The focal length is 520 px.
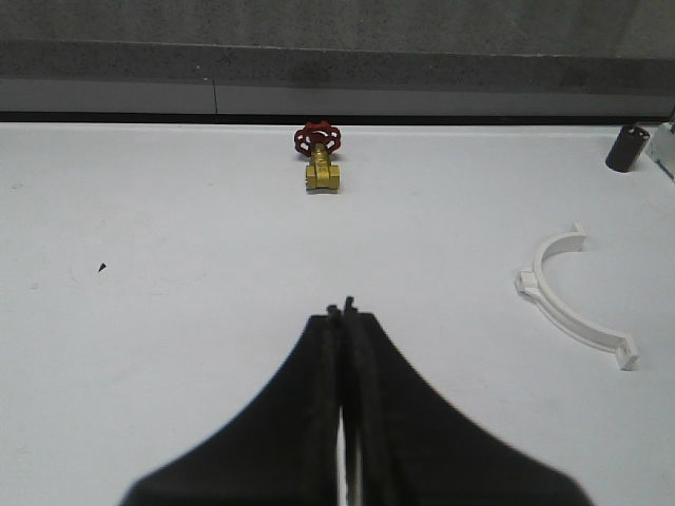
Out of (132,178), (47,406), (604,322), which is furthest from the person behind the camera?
(132,178)

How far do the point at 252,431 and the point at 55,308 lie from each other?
0.396 m

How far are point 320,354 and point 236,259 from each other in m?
0.369

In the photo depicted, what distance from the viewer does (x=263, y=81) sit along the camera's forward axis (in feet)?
1.941

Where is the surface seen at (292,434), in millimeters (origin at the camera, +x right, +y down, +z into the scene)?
(-6, 28, 70)

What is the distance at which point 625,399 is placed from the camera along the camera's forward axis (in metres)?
0.384

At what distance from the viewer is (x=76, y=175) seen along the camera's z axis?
52.7cm

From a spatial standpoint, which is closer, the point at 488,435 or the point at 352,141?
the point at 488,435

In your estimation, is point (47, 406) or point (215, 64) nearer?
point (47, 406)

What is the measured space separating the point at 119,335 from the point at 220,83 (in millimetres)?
316

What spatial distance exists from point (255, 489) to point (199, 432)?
0.316 metres

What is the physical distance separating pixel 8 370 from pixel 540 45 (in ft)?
2.043

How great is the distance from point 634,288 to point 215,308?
36.9cm

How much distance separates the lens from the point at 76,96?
0.581m

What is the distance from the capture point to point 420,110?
0.642 m

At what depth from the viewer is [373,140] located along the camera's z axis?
0.619 metres

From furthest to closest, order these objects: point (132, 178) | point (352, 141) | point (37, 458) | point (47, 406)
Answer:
1. point (352, 141)
2. point (132, 178)
3. point (47, 406)
4. point (37, 458)

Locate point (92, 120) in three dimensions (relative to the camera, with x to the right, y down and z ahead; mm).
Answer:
(-285, -126, 604)

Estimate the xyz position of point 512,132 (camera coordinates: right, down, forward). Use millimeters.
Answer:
(219, -123, 656)

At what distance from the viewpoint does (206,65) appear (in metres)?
0.570

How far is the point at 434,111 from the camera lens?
645mm

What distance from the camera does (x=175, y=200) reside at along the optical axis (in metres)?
0.512

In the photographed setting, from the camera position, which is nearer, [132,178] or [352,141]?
[132,178]
